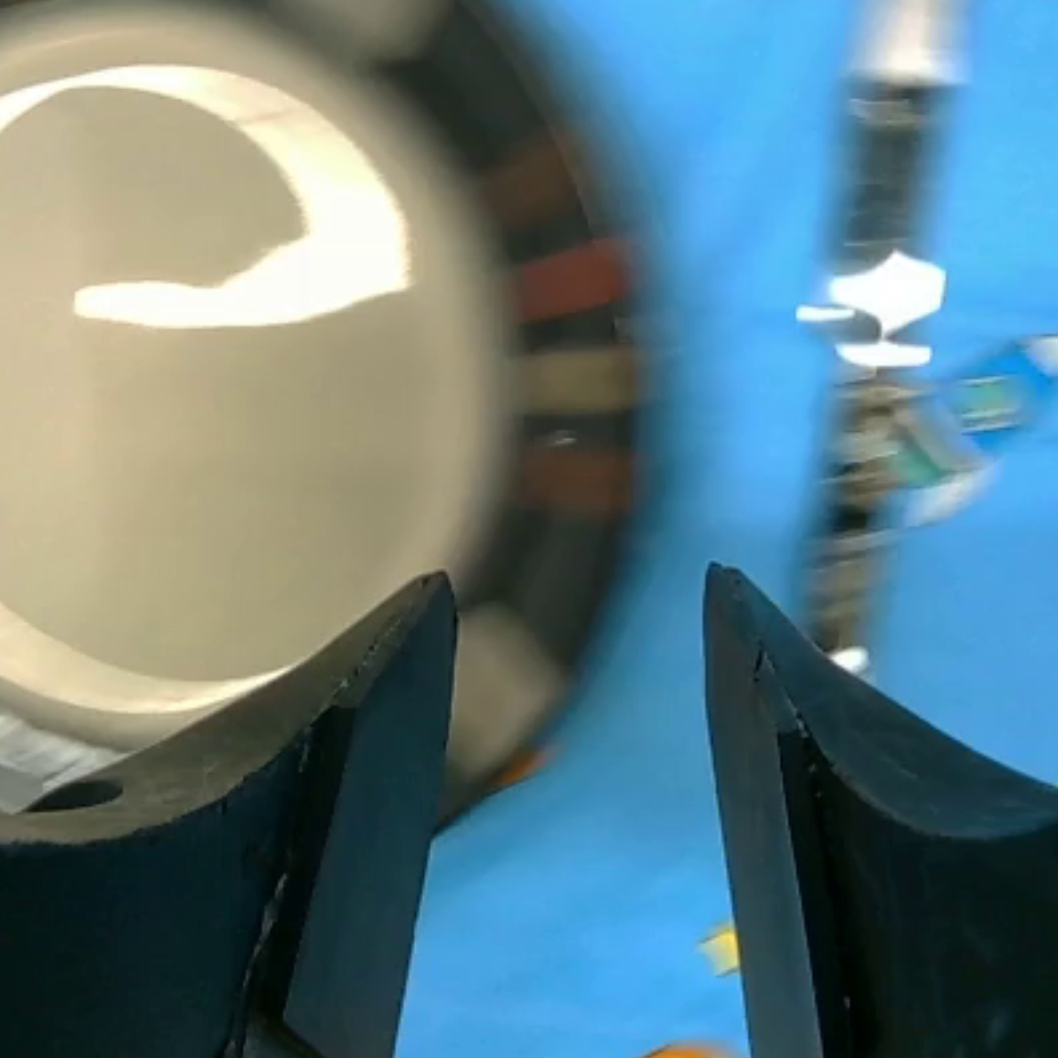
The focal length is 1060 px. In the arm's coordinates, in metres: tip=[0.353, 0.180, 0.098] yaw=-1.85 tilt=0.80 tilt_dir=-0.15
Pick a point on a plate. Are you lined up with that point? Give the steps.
Plate: at (196, 311)
Going straight down, the gripper lands at: (624, 540)
Error right in the picture ~ -0.090 m
Error up in the picture ~ 0.045 m
Picture right, in the arm's axes = (cos(yaw), sin(yaw)) = (cos(-1.85), sin(-1.85)) = (-0.276, -0.961)
Picture up, in the arm's axes = (-sin(yaw), cos(yaw)) = (0.961, -0.276)
Move = error right * picture right + error up * picture up = -0.090 * (-0.276, -0.961) + 0.045 * (0.961, -0.276) = (0.068, 0.074) m
Goal = tip + move = (0.353, 0.180) + (0.068, 0.074) = (0.421, 0.254) m
Distance to move = sqrt(0.068**2 + 0.074**2) = 0.100 m
Lined up (within 0.02 m)? 0.100 >= 0.02, so no
